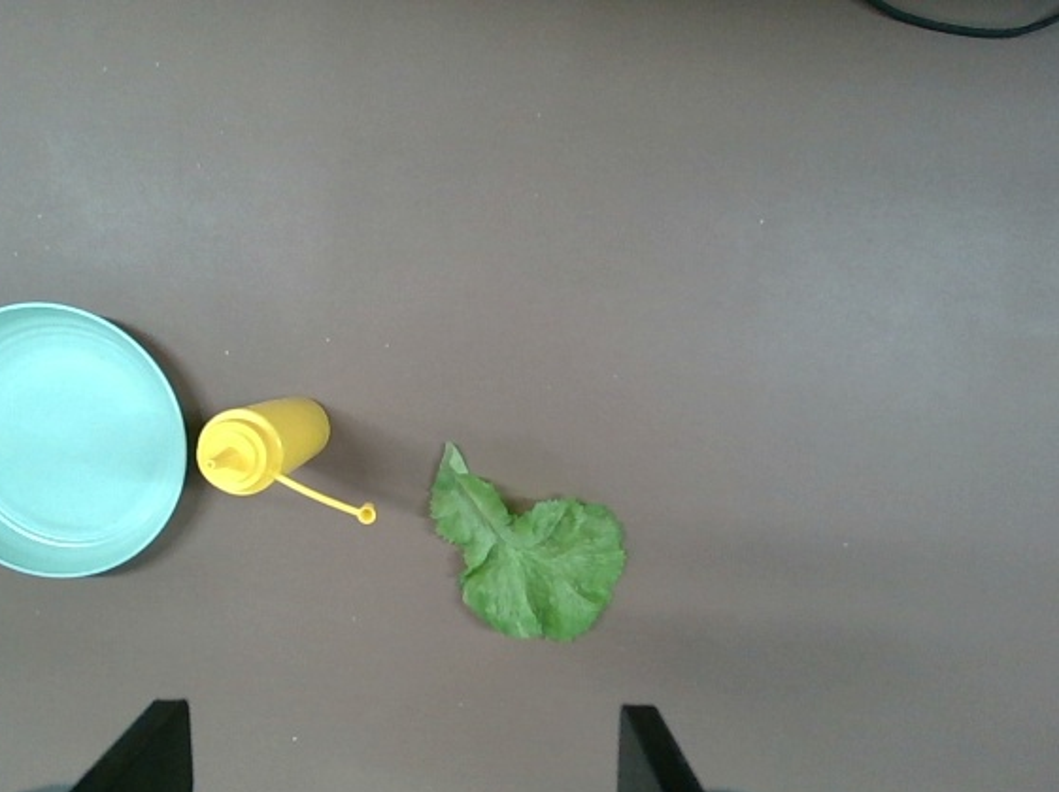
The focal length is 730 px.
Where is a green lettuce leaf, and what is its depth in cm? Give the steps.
Pixel: (535, 562)
Opposite edges: (433, 520), (611, 594)
Apparent span = sqrt((611 - 433)^2 + (594 - 520)^2) = 193 px
True span ≈ 14.3 cm
Depth = focal length * true span / apparent span = 730 * 14.3 / 193 = 54.1 cm
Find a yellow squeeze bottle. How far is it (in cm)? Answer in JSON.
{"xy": [270, 447], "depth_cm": 39.5}
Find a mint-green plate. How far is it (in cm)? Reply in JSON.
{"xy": [50, 440], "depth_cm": 53.8}
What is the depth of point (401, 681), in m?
0.57
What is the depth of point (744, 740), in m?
0.57
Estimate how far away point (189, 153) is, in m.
0.51
